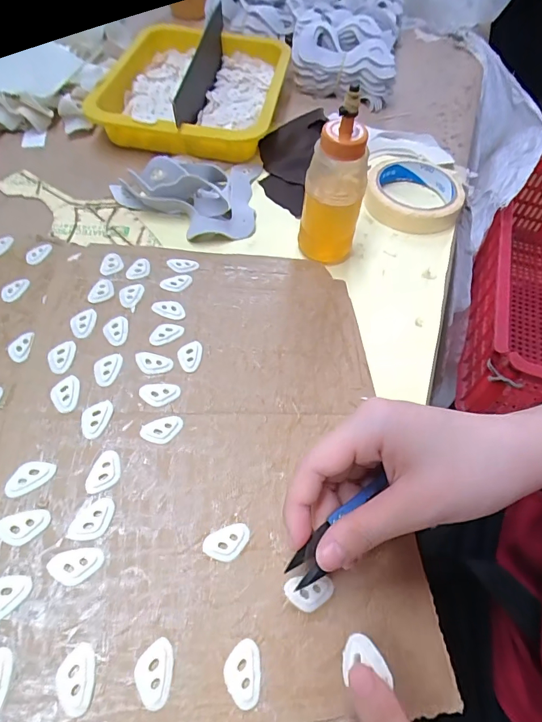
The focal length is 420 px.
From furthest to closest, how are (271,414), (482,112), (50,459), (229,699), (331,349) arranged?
(482,112)
(331,349)
(271,414)
(50,459)
(229,699)

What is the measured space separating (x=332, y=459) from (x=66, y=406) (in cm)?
16.9

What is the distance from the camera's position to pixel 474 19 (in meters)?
0.78

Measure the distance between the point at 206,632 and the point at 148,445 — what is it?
106 mm

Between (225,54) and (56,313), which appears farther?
(225,54)

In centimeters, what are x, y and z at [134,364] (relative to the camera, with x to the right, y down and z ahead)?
(-9.4, 0.3, 28.7)

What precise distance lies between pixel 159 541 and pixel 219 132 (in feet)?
1.27

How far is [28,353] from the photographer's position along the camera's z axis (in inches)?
11.70

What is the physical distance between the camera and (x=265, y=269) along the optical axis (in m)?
0.37

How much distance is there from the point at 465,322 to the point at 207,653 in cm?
66.1

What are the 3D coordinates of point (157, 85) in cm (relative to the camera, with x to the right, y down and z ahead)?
(-14.0, -34.0, 52.0)

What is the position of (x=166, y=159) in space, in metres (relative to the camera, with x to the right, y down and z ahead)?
(-0.103, -0.199, 0.415)

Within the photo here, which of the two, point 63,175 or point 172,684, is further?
point 63,175

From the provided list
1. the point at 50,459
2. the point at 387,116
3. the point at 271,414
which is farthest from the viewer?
the point at 387,116

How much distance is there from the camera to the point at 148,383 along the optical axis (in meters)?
0.28

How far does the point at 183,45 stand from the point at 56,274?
1.461 ft

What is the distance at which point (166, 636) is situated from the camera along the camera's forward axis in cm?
20.3

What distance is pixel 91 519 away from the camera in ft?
0.75

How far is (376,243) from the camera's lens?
40.8 cm

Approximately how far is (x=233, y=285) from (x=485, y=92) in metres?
0.60

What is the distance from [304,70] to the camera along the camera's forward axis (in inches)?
22.24

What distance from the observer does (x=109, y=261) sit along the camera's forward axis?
0.34 meters

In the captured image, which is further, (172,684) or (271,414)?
(271,414)
